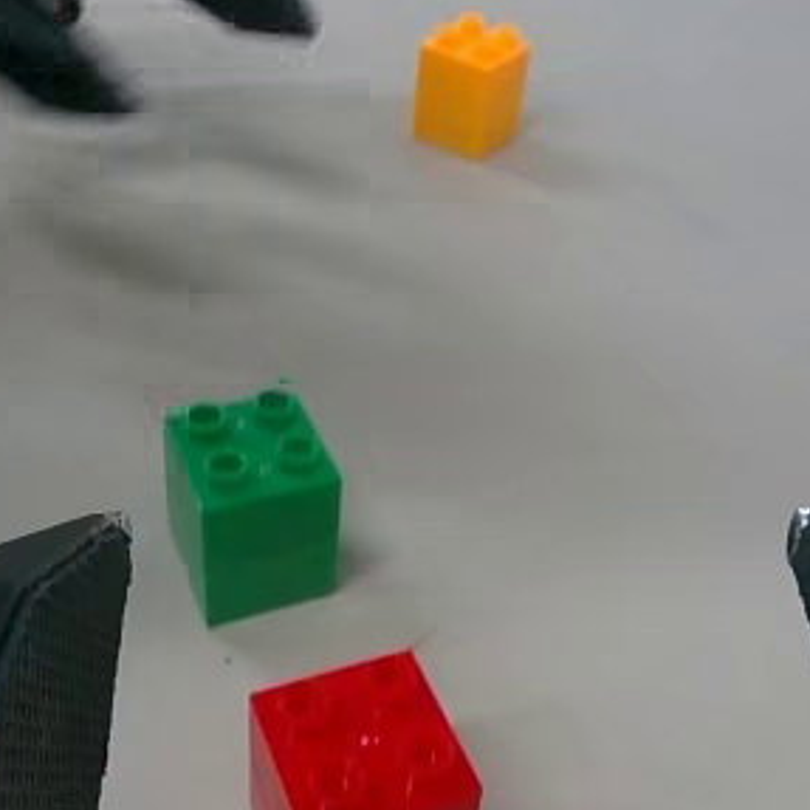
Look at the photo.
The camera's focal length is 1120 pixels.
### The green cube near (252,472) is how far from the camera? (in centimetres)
24.1 centimetres from the camera.

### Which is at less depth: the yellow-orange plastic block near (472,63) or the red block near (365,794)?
I'd say the red block.

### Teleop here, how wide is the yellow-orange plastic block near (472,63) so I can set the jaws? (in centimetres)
It measures about 4.2 centimetres.

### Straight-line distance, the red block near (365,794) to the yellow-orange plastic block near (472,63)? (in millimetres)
About 301 millimetres apart.

